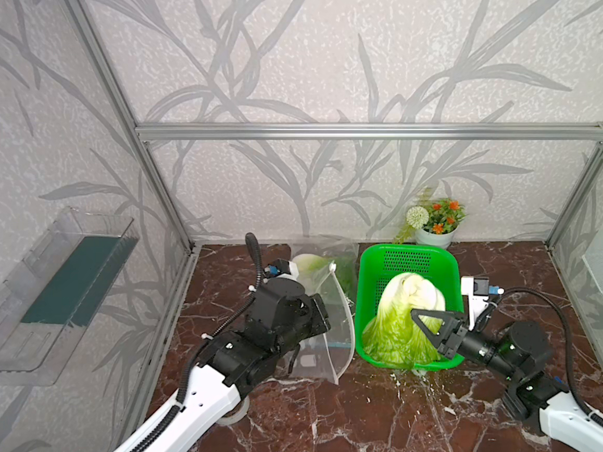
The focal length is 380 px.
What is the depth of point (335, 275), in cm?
75.8
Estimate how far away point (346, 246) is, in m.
1.116
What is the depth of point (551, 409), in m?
0.567
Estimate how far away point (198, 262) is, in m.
1.189
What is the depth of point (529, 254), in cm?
120.8
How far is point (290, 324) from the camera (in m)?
0.565
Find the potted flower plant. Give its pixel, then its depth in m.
(435, 224), 1.102 m
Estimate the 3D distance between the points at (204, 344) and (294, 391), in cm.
43.0
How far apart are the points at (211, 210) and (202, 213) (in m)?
0.031
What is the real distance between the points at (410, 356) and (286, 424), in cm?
36.6
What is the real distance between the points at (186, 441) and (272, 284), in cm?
22.6
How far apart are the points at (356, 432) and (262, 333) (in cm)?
43.4
